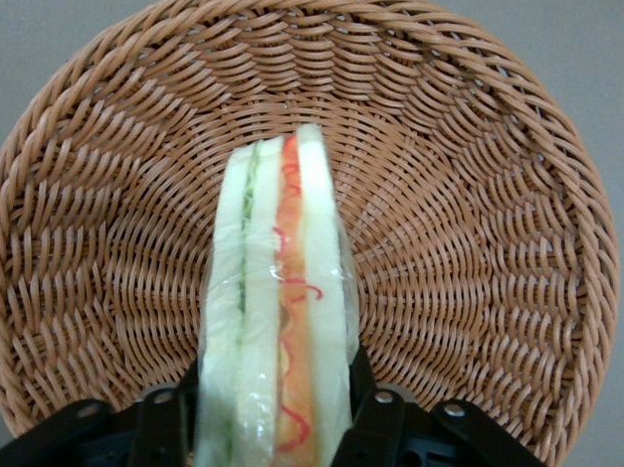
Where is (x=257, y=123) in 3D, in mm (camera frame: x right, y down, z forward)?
(-29, -58, 205)

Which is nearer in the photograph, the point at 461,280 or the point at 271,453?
the point at 271,453

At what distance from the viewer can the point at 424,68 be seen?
0.170 m

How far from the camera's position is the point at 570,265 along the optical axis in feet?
0.576

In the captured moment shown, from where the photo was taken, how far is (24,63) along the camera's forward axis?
213 mm

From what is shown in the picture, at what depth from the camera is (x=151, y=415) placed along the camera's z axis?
0.104m

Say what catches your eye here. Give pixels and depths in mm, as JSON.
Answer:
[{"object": "basket", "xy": [472, 245], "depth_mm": 211}, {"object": "sandwich", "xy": [278, 324], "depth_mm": 126}]

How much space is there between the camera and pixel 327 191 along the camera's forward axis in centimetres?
15.2

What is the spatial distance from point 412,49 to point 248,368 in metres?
0.143

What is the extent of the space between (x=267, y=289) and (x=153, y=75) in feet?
0.370

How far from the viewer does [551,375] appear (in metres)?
0.185

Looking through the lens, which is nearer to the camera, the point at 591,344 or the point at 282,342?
the point at 282,342

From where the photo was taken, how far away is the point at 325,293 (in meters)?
0.133

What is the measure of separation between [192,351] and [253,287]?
112 mm

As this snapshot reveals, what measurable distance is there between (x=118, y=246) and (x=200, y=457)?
13.8 centimetres

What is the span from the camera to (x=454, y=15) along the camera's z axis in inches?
6.12

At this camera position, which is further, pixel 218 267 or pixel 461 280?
pixel 461 280

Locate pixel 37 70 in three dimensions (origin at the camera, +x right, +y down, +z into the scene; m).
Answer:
(-0.150, -0.090, 0.213)
